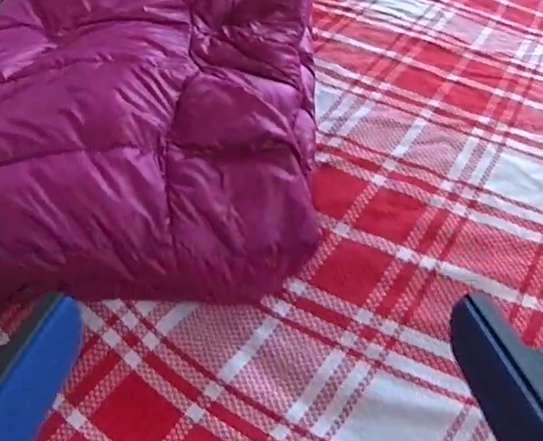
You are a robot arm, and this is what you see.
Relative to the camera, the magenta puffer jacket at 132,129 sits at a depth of twenty-two centimetres.
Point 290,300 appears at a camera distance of twenty-four centimetres.
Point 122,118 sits twenty-two centimetres from the camera.
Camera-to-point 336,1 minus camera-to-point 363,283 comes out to twenty centimetres.
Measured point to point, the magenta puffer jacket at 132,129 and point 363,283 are fourteen centimetres apart.
